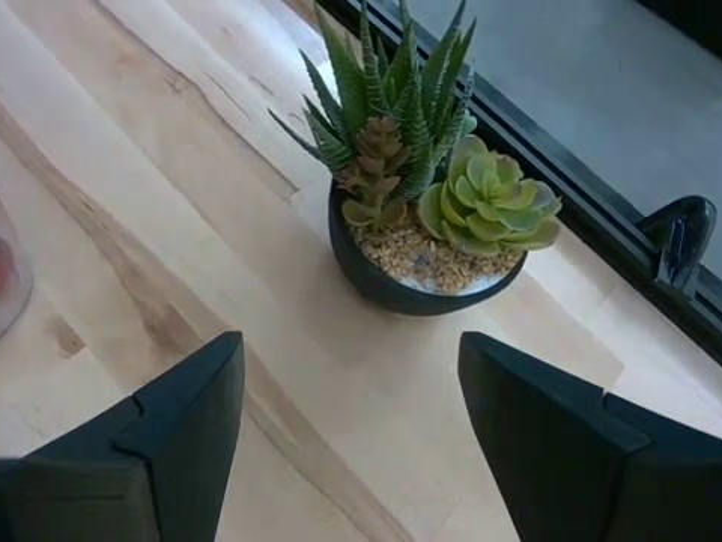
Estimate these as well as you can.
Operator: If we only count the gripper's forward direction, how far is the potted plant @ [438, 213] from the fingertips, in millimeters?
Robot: Close to 122 mm.
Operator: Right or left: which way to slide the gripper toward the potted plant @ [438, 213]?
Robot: Right, judging by the image.
